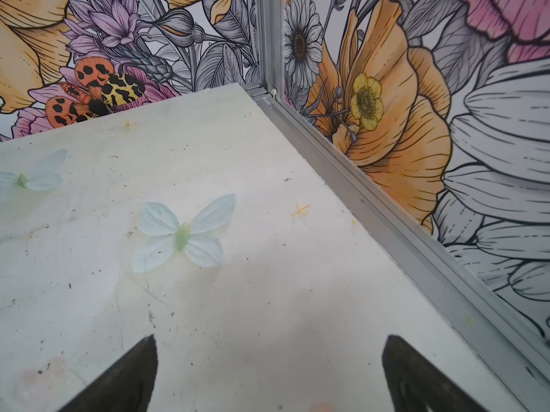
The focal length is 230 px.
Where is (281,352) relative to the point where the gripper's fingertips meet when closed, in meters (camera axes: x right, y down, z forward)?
(0.007, 0.045, 0.072)

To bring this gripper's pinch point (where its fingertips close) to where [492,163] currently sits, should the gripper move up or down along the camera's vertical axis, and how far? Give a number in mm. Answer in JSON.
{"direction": "up", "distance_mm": 89}

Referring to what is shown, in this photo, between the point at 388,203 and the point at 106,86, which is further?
the point at 106,86

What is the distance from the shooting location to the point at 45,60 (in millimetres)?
329

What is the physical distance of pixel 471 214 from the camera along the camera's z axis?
0.768 ft

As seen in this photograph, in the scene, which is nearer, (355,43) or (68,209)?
(68,209)

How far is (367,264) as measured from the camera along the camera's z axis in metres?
0.21

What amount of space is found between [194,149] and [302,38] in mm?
243

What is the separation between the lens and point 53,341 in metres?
0.17

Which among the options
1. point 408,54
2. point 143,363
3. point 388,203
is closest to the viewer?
point 143,363

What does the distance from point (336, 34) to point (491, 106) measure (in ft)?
0.68

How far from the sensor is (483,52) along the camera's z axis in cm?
19.0

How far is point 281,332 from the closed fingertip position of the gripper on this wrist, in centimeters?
8.7

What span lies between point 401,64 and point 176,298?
0.31m

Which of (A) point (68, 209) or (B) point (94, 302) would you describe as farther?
(A) point (68, 209)

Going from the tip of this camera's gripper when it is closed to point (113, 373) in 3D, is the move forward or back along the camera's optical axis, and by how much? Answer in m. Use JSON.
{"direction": "back", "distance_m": 0.022}

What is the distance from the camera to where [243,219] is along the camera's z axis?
9.48 inches

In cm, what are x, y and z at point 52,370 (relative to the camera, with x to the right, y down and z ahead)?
(-16.0, 11.1, 15.7)

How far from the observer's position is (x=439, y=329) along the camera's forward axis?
17.2cm

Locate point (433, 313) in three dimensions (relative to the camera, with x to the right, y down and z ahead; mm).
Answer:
(124, 79, 179)

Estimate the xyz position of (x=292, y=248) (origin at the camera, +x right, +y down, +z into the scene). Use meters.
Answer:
(0.016, 0.039, 0.217)

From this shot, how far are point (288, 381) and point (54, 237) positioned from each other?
0.26m

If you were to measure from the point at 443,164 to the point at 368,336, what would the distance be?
0.18 m

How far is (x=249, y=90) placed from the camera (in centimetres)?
46.4

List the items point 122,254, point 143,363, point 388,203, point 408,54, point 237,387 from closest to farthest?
point 143,363
point 237,387
point 122,254
point 408,54
point 388,203

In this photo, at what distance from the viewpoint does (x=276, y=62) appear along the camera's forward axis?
1.483 feet

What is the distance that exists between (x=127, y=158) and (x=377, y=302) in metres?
0.34
